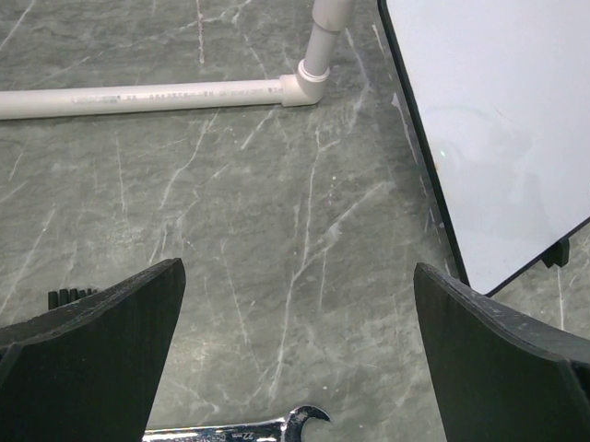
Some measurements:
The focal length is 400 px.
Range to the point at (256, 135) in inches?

The depth at the point at (256, 135) is 17.1 inches.

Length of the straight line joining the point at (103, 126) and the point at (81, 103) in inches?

As the crow flies, the point at (103, 126) to the point at (81, 103) is 1.1 inches.

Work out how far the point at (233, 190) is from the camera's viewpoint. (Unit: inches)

The picture puts the point at (233, 190) at a depth of 16.0 inches.

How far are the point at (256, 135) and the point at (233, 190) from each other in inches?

As the crow flies, the point at (256, 135) to the point at (233, 190) is 2.8 inches.

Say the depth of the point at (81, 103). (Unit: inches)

The camera sees the point at (81, 103) at a depth of 15.7 inches.

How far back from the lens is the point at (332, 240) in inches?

Seen from the camera, the point at (332, 240) lies at a depth of 15.8 inches.

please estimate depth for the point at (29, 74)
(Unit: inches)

The point at (29, 74) lies at roughly 16.8 inches from the camera.

